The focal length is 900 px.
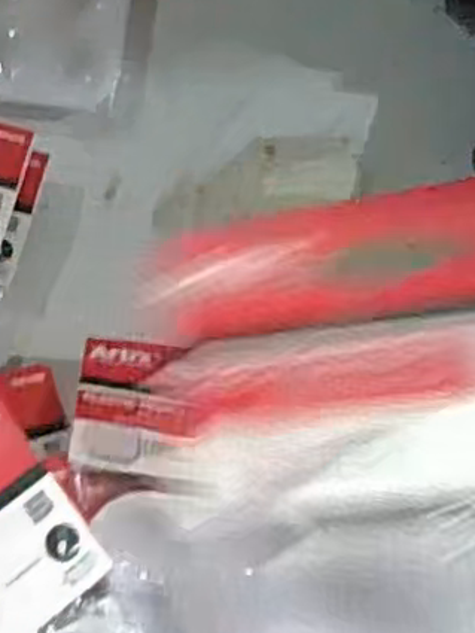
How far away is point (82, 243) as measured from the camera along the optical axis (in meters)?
0.405

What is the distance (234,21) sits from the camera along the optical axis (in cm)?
43.9

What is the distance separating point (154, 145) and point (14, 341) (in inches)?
4.46

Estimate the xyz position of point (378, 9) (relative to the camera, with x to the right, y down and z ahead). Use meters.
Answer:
(0.071, -0.153, 0.441)

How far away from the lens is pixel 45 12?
0.420 metres

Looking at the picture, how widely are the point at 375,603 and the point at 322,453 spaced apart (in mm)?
30

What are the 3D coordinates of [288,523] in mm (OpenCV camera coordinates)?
(10, 41, 200)

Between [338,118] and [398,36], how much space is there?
0.170 feet

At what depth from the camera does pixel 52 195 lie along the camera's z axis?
40.4 cm

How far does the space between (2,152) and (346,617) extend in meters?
0.271

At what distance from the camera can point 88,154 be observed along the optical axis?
0.412 m

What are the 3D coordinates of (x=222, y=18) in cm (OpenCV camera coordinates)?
(-0.7, -15.0, 43.9)

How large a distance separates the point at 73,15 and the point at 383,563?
31.8cm

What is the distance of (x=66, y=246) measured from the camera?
0.403 meters

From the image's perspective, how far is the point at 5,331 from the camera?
38.9 centimetres

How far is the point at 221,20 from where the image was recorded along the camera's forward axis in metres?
0.439

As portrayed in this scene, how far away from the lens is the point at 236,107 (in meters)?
0.432
